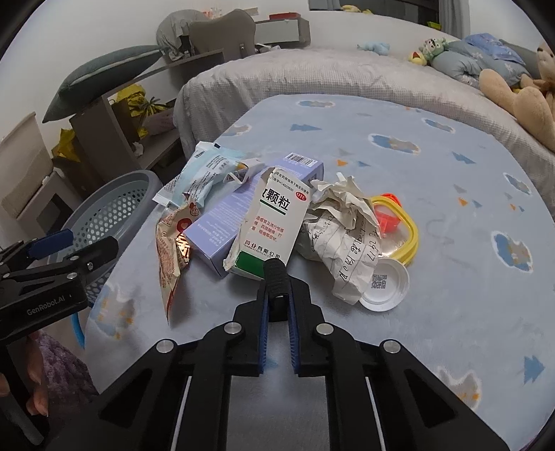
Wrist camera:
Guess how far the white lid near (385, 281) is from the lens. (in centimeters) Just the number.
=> 14.6
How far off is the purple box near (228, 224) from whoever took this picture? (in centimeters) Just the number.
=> 17.4
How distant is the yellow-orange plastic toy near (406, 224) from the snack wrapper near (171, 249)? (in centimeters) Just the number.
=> 19.6
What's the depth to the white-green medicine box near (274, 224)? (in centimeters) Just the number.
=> 15.2
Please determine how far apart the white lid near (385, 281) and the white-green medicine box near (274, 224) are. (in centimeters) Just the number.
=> 9.3
